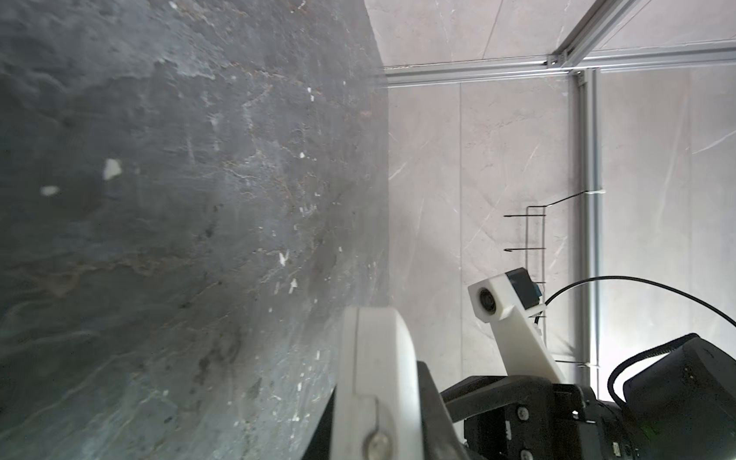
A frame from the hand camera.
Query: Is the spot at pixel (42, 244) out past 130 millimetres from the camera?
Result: No
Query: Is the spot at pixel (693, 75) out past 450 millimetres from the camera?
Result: Yes
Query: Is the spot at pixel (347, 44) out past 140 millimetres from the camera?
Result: Yes
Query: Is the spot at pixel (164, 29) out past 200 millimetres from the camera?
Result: No
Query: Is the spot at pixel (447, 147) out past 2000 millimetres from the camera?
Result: No
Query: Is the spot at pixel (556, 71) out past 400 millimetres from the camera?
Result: Yes
